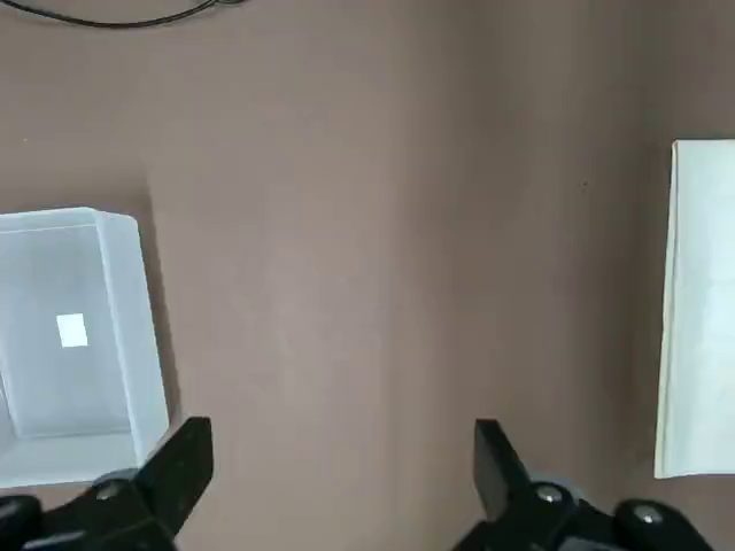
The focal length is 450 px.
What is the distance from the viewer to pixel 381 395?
2.032 ft

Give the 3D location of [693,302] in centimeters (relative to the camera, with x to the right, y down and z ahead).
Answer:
(43.7, 2.8, 59.6)

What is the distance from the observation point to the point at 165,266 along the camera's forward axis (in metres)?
0.595

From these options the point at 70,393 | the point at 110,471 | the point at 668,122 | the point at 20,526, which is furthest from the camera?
the point at 70,393

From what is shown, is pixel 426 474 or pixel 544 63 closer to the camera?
pixel 544 63

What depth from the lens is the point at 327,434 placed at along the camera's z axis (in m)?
0.627

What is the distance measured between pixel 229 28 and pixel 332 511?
67.0 centimetres

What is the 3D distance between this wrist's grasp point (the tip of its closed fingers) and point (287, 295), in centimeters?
45.7

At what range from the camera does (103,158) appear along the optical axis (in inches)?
22.66

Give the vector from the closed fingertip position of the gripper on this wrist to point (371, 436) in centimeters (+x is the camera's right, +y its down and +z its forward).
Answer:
(1.1, 16.8, 47.1)

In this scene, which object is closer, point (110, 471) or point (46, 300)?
point (110, 471)

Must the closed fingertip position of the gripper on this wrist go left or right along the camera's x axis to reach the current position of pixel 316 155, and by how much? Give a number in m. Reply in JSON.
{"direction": "left", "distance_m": 0.060}

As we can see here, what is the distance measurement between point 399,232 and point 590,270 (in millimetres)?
264

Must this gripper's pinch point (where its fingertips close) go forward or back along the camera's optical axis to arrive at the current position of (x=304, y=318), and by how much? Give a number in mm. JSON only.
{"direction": "forward", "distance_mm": 449}

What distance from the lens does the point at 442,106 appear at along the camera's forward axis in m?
0.568

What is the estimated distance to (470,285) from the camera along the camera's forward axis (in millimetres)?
599

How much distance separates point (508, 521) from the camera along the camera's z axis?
0.279 feet

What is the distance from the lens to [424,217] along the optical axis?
23.10 inches

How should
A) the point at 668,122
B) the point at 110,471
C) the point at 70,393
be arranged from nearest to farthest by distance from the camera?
the point at 110,471 → the point at 668,122 → the point at 70,393

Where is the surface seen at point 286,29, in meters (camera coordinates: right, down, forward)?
(-0.104, -0.317, 0.555)

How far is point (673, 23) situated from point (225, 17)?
561 mm

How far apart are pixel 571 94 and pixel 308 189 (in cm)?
35.9

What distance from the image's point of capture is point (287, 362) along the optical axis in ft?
2.011

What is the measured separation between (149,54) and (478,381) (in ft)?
1.993

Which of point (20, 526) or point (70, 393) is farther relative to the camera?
point (70, 393)

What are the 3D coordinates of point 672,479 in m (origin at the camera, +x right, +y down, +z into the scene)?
(0.437, 0.285, 0.638)

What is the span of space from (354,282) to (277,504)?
1.127 feet
